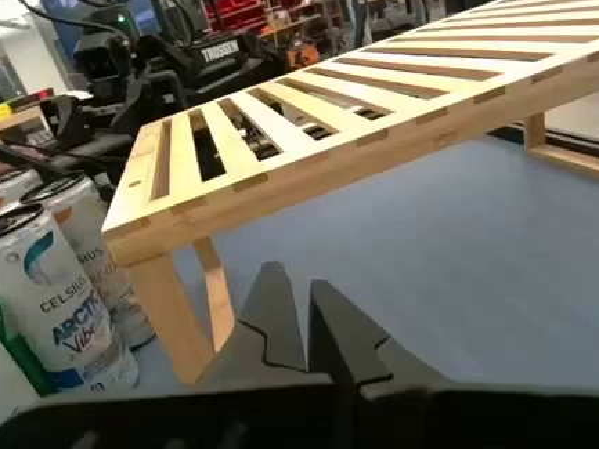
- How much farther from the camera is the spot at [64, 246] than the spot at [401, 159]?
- It's 0.099 m farther away.
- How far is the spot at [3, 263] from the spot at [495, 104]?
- Best guess: 0.275 m.
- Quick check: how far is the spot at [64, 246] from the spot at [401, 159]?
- It comes to 0.225 m.
